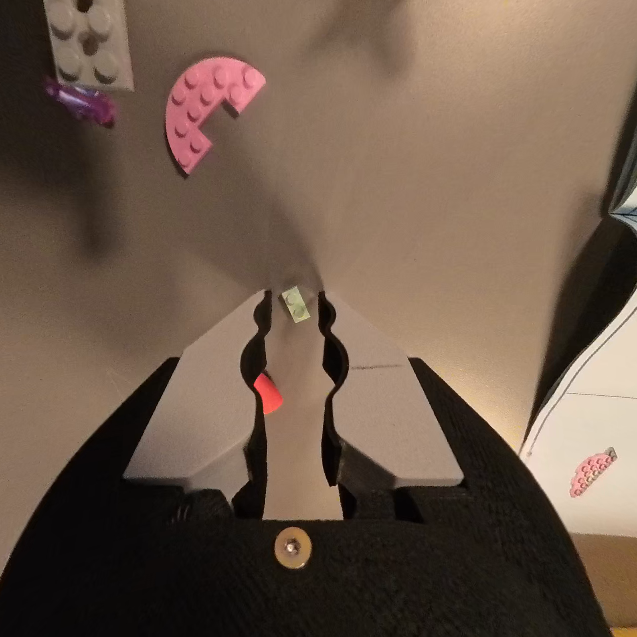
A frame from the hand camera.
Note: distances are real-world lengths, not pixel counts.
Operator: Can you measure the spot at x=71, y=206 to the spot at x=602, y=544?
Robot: The distance is about 0.353 meters.
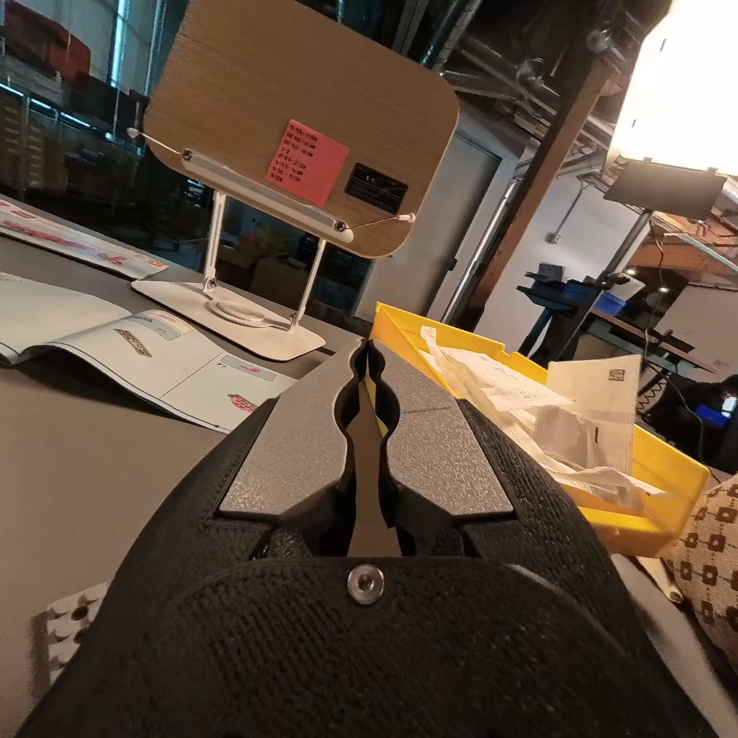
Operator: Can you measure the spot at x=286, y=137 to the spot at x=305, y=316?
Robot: The distance is about 0.281 meters.
